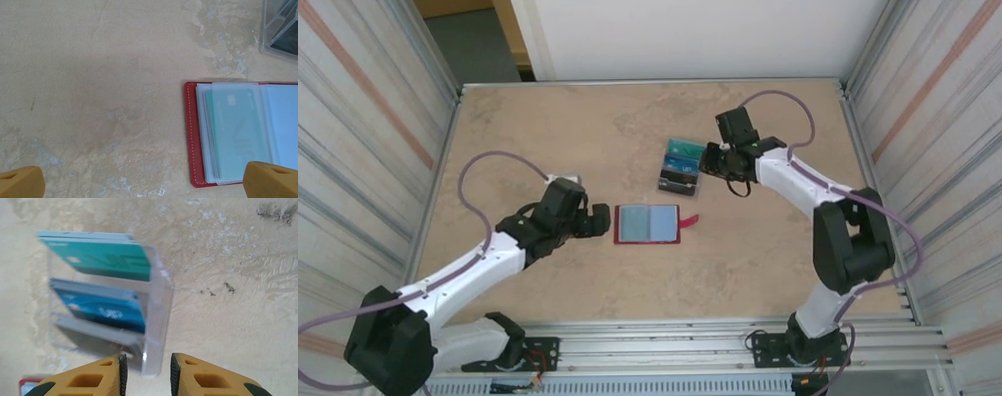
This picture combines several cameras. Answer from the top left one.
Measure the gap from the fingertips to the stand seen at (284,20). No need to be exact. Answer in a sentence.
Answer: The gap from the gripper tips to the stand seen at (284,20) is around 23 centimetres.
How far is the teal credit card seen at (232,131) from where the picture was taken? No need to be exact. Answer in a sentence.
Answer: The photo places the teal credit card seen at (232,131) at a depth of 20 centimetres.
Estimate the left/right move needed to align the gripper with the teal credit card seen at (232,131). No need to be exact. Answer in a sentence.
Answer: The side-to-side move that centers the gripper on the teal credit card seen at (232,131) is 9 centimetres right.
